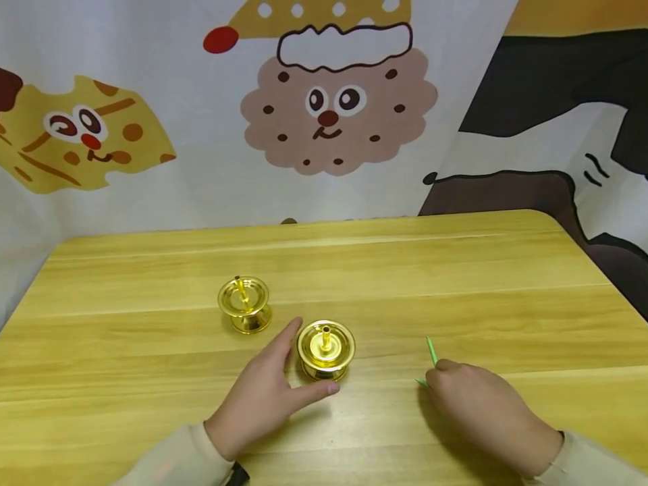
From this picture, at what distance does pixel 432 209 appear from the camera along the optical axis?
665 millimetres

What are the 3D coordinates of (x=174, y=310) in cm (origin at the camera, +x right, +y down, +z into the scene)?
(-24.9, 12.4, 50.7)

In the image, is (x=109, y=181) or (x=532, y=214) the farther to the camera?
(x=532, y=214)

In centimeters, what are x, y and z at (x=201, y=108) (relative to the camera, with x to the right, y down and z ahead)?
(-16.3, -19.9, 40.8)

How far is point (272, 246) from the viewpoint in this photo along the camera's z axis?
1.974ft

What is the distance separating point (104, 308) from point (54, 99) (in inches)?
13.82

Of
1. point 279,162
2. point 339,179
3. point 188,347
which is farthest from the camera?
point 339,179

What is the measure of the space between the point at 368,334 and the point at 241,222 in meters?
0.341

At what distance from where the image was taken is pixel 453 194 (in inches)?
25.48

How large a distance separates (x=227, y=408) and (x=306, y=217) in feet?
1.366

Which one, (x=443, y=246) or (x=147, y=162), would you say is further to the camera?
(x=443, y=246)

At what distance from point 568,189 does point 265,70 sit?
59.9 cm

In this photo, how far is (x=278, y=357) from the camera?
0.343 meters

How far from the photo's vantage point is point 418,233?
639 millimetres

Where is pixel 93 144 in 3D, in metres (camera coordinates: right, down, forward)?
(-0.335, -0.158, 0.433)

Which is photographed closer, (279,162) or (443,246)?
(279,162)

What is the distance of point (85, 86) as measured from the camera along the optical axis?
0.366 m

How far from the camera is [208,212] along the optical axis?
595 millimetres

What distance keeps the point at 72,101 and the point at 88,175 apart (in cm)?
14.1

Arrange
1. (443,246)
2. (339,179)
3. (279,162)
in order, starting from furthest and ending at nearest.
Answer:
(443,246) > (339,179) > (279,162)

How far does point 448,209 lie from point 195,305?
527 mm

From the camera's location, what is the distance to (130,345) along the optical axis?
1.504 ft

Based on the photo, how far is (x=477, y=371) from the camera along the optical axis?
0.369m
